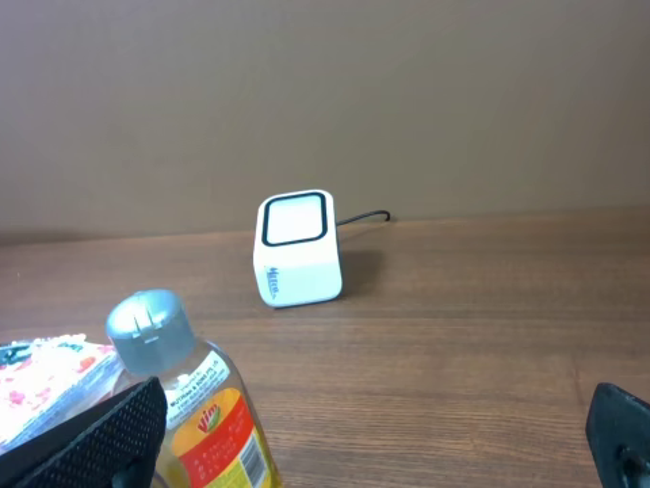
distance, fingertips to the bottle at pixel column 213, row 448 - 141 millimeters
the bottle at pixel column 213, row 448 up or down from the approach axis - down
